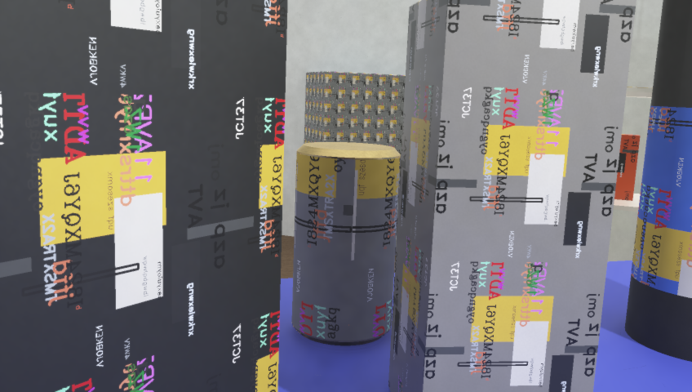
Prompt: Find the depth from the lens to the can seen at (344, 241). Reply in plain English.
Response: 39 cm or so.

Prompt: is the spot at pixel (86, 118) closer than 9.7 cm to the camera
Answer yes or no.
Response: no

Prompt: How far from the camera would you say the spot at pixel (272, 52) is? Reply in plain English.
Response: Depth: 27 cm.

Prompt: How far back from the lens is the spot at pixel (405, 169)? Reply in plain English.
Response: Close to 32 cm.

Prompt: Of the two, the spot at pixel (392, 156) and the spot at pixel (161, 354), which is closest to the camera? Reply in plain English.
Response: The spot at pixel (161, 354) is closer to the camera.

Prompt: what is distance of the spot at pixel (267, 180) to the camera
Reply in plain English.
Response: About 28 cm.

